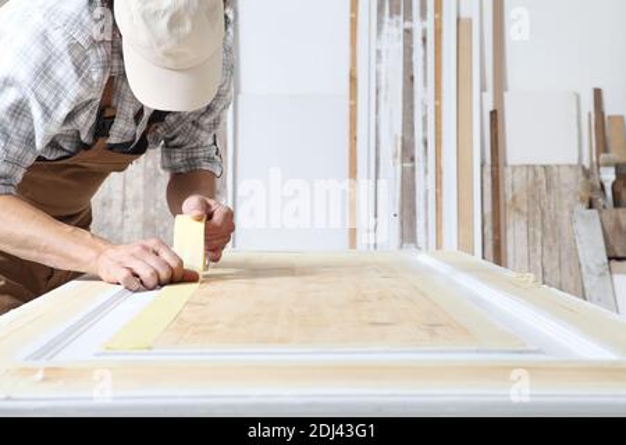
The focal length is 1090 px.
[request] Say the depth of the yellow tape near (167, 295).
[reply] Approximately 1.576 meters.
